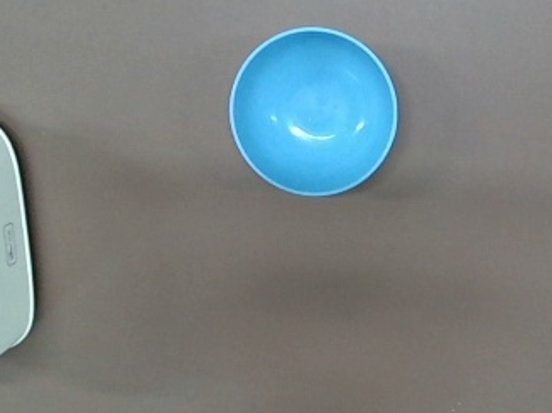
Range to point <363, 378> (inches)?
24.8
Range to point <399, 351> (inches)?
24.3
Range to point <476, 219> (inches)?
22.6
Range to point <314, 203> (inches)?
23.4
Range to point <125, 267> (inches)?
25.2
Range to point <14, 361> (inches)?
27.0
